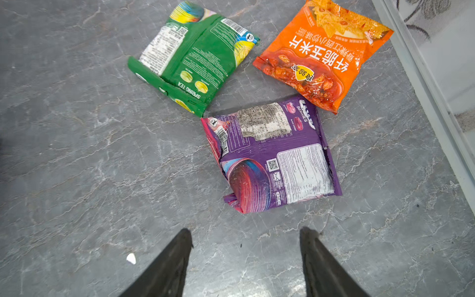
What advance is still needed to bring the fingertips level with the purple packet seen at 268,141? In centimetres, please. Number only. 11.2
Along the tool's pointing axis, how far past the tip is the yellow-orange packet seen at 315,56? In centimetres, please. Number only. 20.1
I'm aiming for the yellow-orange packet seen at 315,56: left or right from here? right
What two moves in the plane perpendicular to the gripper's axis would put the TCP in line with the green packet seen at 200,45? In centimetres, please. left 5.5 / up 9.5
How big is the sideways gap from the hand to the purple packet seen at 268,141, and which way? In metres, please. right 0.030
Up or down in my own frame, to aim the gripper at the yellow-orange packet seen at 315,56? up
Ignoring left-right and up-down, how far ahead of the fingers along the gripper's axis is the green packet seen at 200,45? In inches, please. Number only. 7.6
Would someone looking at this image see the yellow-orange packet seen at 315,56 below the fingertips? no
